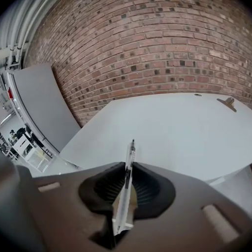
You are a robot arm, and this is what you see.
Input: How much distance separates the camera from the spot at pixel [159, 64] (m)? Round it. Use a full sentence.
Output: Measured from the camera, the spot at pixel [159, 64] is 0.42 meters away.
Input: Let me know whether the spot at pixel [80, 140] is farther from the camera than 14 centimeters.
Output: yes
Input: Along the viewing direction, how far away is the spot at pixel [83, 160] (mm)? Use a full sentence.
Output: The range from the camera to the spot at pixel [83, 160] is 219 millimeters.
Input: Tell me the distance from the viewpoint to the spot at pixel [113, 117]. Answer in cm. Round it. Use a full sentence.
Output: The spot at pixel [113, 117] sits 40 centimeters from the camera.
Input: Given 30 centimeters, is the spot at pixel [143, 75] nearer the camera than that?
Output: no
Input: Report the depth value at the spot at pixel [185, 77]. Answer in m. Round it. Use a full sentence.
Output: Looking through the camera, the spot at pixel [185, 77] is about 0.41 meters away.
